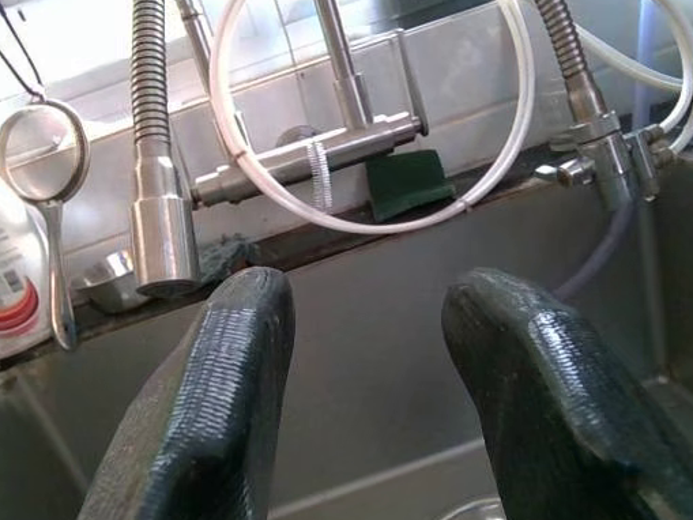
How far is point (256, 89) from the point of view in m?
0.425

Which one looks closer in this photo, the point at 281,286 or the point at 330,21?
the point at 281,286

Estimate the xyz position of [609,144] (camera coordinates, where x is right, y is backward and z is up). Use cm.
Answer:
(14.2, -29.2, 6.2)

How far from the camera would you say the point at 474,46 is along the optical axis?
44.0 centimetres

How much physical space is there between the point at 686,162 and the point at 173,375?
1.341ft

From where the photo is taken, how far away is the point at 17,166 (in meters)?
0.413

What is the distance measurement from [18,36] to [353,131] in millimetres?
279

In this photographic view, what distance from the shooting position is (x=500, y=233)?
1.402 feet

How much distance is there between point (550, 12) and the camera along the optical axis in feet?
0.921

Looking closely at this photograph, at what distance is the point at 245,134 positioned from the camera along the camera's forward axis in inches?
15.85

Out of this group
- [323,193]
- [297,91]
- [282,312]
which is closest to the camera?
[282,312]

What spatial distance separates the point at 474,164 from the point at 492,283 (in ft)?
1.310

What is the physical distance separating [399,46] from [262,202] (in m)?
0.163

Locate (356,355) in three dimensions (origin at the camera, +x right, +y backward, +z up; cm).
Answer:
(0.8, -44.6, -7.9)

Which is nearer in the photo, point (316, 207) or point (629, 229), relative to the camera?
point (316, 207)

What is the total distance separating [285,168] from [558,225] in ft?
0.721

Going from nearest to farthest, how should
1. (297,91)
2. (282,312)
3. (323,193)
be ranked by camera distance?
1. (282,312)
2. (323,193)
3. (297,91)

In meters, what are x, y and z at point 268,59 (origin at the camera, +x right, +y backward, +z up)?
(-0.062, -0.425, 0.160)

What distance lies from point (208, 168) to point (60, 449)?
0.256 m

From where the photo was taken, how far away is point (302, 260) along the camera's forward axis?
1.362 feet

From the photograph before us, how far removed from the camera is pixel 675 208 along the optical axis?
1.310 feet

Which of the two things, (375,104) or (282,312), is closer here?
(282,312)

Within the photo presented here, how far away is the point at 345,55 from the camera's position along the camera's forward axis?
1.289 ft
